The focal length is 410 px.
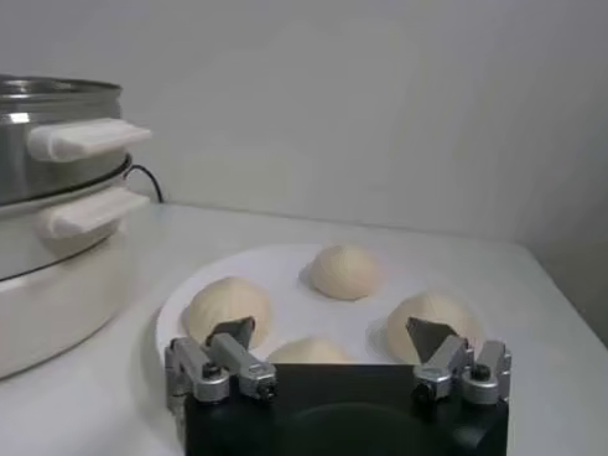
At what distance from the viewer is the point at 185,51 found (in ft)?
2.099

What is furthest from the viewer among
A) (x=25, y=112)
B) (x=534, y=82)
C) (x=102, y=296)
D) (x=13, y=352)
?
(x=534, y=82)

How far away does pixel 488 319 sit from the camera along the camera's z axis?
0.471 m

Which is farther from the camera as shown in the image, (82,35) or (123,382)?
(82,35)

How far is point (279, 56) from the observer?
62.1cm

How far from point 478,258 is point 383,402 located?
1.849 ft

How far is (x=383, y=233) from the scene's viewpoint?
700 mm

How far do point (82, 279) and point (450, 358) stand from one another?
32.5 centimetres

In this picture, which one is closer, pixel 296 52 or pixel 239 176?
pixel 296 52

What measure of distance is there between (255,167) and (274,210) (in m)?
0.081

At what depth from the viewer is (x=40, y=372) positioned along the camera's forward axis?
35.2 cm

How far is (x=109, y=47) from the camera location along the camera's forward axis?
65.9 centimetres

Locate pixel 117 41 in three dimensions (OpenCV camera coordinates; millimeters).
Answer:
(-299, -298, 653)

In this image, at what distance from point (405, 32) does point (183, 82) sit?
0.353 metres

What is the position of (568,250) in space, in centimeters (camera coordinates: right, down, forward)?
(46.4, 4.0, 69.4)

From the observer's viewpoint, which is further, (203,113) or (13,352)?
(203,113)

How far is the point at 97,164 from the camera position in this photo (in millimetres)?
360

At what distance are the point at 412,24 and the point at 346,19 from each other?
9.8 cm

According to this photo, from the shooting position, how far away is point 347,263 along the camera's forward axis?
480 millimetres

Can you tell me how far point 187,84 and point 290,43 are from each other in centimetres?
18.0

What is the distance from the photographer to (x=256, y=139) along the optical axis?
679mm

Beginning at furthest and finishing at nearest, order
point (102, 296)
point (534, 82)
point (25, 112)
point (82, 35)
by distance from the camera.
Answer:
1. point (82, 35)
2. point (534, 82)
3. point (102, 296)
4. point (25, 112)

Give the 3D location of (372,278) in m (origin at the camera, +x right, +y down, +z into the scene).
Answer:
(0.083, 0.061, 0.490)
